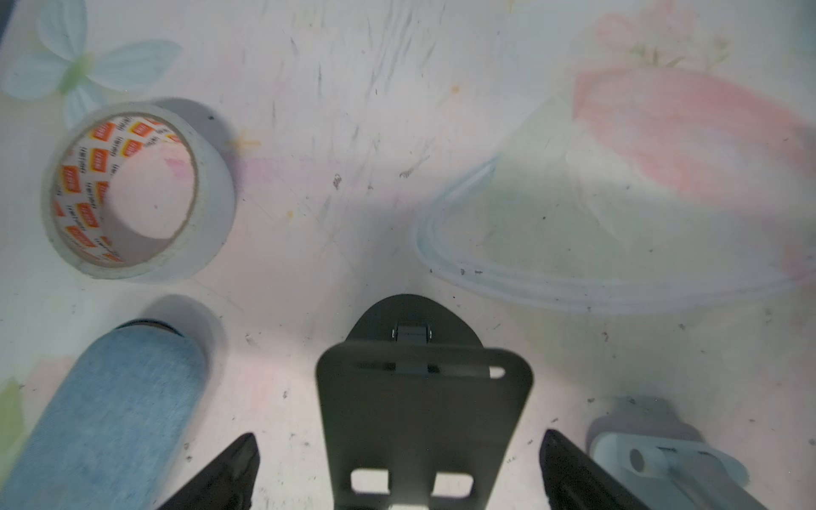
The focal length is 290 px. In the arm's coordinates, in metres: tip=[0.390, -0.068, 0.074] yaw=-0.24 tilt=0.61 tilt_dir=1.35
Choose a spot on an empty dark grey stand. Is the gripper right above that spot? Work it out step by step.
Empty dark grey stand: at (419, 398)
Where the gripper would land: (394, 445)
Gap right in the image ≈ 0.007 m
Gap up in the image ≈ 0.018 m
Image right, in the arm's axes = (cos(yaw), sin(yaw)) = (cos(-0.24), sin(-0.24)) = (0.971, -0.238)
Image up, in the arm's axes = (-sin(yaw), cos(yaw)) = (0.238, 0.971)
Move = gap right × image right + gap up × image up = 0.007 × (0.971, -0.238) + 0.018 × (0.238, 0.971) = (0.011, 0.016) m
New position = tip + move = (0.390, -0.068) + (0.011, 0.016) = (0.401, -0.052) m
Distance to move = √(0.011² + 0.016²) = 0.019 m
Lined up (within 0.02 m)? 0.019 < 0.02, so yes
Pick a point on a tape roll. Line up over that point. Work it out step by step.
Tape roll: at (136, 190)
Where the gripper would land: (394, 445)
Gap right in the image ≈ -0.161 m
Gap up in the image ≈ 0.114 m
Image right, in the arm's axes = (cos(yaw), sin(yaw)) = (cos(-0.24), sin(-0.24)) = (0.971, -0.238)
Image up, in the arm's axes = (-sin(yaw), cos(yaw)) = (0.238, 0.971)
Move = gap right × image right + gap up × image up = -0.161 × (0.971, -0.238) + 0.114 × (0.238, 0.971) = (-0.129, 0.149) m
New position = tip + move = (0.390, -0.068) + (-0.129, 0.149) = (0.261, 0.081) m
Distance to move = √((-0.129)² + 0.149²) = 0.197 m
Lined up before moving (within 0.02 m)? 0.197 ≥ 0.02, so no
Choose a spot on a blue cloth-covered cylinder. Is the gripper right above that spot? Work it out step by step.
Blue cloth-covered cylinder: at (106, 419)
Where the gripper would land: (394, 445)
Gap right in the image ≈ -0.134 m
Gap up in the image ≈ -0.004 m
Image right, in the arm's axes = (cos(yaw), sin(yaw)) = (cos(-0.24), sin(-0.24)) = (0.971, -0.238)
Image up, in the arm's axes = (-sin(yaw), cos(yaw)) = (0.238, 0.971)
Move = gap right × image right + gap up × image up = -0.134 × (0.971, -0.238) + (-0.004) × (0.238, 0.971) = (-0.131, 0.028) m
New position = tip + move = (0.390, -0.068) + (-0.131, 0.028) = (0.259, -0.040) m
Distance to move = √((-0.131)² + 0.028²) = 0.134 m
Lined up (within 0.02 m)? 0.134 ≥ 0.02, so no
